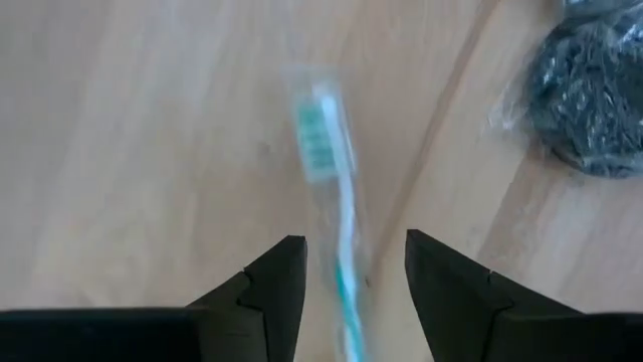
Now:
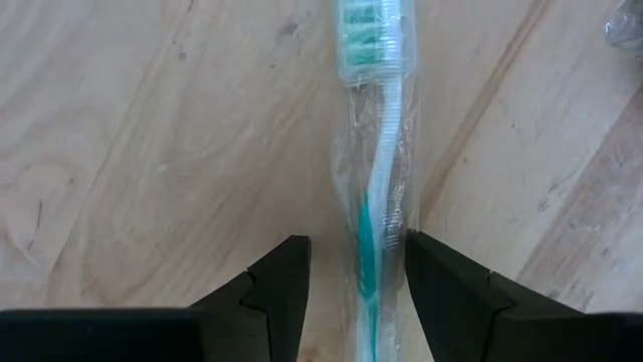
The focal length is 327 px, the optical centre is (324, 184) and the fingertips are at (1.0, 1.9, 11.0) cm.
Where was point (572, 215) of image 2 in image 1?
[491, 250]
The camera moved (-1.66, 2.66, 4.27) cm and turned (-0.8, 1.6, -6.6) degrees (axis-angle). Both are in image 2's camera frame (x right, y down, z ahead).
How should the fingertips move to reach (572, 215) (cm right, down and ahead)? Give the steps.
Match in image 1: (491, 250)
Lens distortion: small
Without the rotation = (491, 250) rotated by (0.8, -1.6, 6.6) degrees = (471, 262)
Shift in x = 471 − 572 = -101 px
Pixels from centre = 471 − 324 = 147 px
Depth = (focal length × move right − pixels from centre × move ahead) / shift = (327 × (-1.66) − 147 × 4.27) / (-101) = (-542.82 − 627.69) / (-101) = -1170.51 / (-101) = 11.6 cm
Right of the camera = (x − centre x) × depth / focal length = (572 − 324) × 11.6 / 327 = 8.8 cm
Down from the camera = (y − centre y) × depth / focal length = (215 − 184) × 11.6 / 327 = 1.1 cm
From the fingertips = (right, down, depth) − fingertips = (8.8, 1.1, 11.6) − (1.0, 1.9, 11.0) = (7.8, -0.8, 0.6) cm
Would the fingertips close on that exact spot? no
